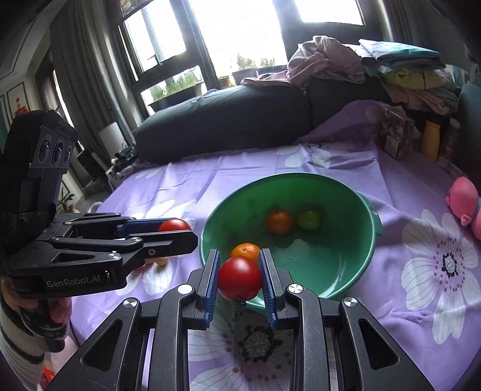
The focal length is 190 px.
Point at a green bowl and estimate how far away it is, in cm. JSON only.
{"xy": [328, 258], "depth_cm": 22.3}
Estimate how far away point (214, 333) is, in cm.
16.0
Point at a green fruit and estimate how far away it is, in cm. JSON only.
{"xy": [308, 220], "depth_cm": 25.8}
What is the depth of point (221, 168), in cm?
50.4
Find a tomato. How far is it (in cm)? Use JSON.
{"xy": [239, 280], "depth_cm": 9.5}
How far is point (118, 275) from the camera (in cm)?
7.1
